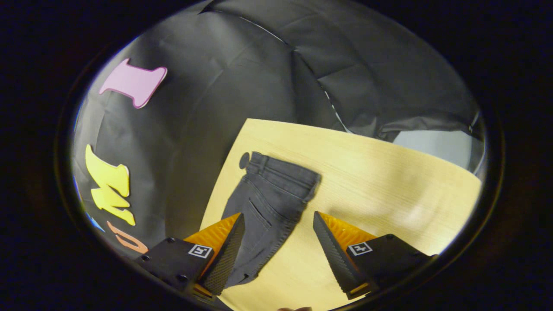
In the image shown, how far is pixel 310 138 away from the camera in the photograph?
0.230 m

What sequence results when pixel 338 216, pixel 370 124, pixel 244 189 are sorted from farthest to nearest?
pixel 370 124 → pixel 244 189 → pixel 338 216

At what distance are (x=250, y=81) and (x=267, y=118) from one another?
0.184 m

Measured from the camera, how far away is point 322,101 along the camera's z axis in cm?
65.5

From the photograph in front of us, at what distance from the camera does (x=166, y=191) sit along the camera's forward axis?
37.4 centimetres

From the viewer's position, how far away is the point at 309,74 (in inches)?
20.54

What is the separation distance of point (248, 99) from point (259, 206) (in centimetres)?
43.1

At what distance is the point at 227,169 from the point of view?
0.471 metres

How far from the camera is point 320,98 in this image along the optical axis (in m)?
0.642

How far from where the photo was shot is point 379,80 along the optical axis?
41.7 centimetres

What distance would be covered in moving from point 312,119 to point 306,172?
0.543 m

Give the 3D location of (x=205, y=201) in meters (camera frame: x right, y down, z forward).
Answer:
(-0.308, 0.205, 0.513)

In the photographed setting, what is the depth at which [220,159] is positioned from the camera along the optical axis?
20.08 inches

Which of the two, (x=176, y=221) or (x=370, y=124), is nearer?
(x=176, y=221)

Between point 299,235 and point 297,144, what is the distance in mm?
175

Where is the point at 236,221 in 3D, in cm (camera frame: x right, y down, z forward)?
(-3.9, 6.8, 11.8)

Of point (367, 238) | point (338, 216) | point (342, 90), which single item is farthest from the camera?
point (342, 90)

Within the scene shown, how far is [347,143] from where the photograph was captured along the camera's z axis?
0.573ft

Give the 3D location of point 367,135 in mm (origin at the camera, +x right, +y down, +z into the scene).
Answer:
(564, -168, 728)

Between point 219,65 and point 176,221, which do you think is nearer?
point 219,65

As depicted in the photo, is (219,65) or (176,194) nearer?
(219,65)

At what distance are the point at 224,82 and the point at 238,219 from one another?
0.484m

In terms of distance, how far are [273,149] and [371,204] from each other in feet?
0.766
